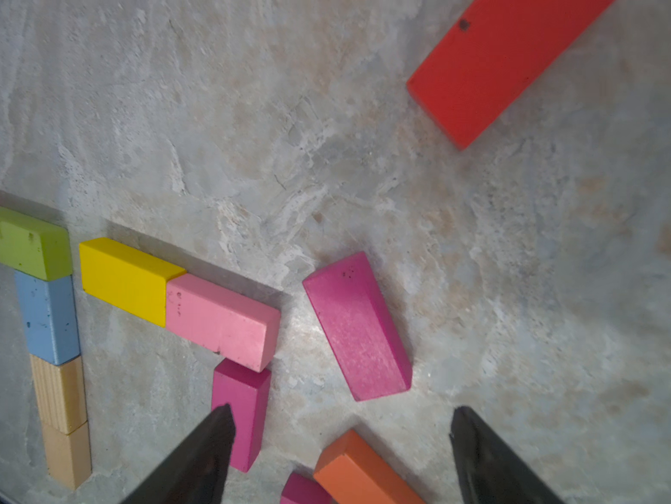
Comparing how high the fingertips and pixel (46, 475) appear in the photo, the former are higher.
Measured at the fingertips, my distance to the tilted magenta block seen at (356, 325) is 0.040 m.
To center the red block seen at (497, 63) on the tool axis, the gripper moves 0.048 m to the right and 0.099 m up.
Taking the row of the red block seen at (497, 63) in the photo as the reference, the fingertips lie below it.
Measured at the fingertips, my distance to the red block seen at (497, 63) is 0.120 m.
